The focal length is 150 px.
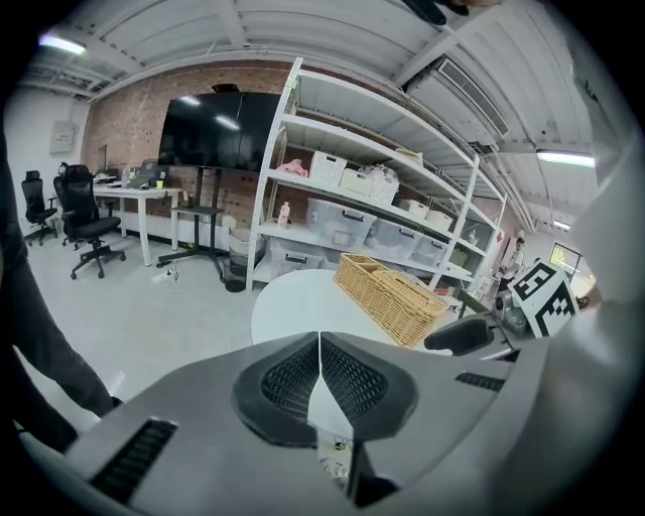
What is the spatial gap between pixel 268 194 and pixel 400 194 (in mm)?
1640

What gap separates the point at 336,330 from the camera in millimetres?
296

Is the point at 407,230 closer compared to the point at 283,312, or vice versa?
the point at 283,312

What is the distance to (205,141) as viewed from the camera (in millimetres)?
955

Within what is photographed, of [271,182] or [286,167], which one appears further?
[271,182]

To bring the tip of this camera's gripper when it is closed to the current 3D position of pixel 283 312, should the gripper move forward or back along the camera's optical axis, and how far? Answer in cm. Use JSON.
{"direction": "forward", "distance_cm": 19.4}

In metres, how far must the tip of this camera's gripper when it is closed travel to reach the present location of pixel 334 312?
0.25

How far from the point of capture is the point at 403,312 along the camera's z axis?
0.28 meters

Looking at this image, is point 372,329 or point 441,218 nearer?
point 372,329

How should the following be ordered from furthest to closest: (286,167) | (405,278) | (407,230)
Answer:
(407,230) > (286,167) > (405,278)

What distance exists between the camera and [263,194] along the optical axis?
103.5 centimetres

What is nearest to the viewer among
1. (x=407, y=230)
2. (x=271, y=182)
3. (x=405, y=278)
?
(x=405, y=278)

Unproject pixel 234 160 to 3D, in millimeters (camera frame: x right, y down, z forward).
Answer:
(-756, -854, 1080)

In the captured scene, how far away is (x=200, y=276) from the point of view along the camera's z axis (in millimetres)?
1284

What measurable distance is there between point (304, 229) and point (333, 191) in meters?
0.48

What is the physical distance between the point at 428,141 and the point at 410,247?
115.0cm

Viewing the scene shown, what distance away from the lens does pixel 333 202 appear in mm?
1722

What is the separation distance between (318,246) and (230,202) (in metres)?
1.20

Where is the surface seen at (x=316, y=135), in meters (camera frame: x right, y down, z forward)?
(-0.038, -1.006, 1.039)

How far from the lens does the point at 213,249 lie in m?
1.50

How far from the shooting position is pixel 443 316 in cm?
171.6

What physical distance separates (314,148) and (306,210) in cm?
69.0

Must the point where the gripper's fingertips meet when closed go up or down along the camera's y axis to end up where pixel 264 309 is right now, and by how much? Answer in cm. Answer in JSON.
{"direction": "down", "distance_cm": 5.2}

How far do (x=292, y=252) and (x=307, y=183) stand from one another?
534 millimetres

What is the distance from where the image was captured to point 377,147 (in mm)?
967

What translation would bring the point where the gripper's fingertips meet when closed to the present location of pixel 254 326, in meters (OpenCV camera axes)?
(-0.129, 0.067, 0.139)

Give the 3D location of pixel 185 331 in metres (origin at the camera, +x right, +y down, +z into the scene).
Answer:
(-0.923, 0.491, 0.775)
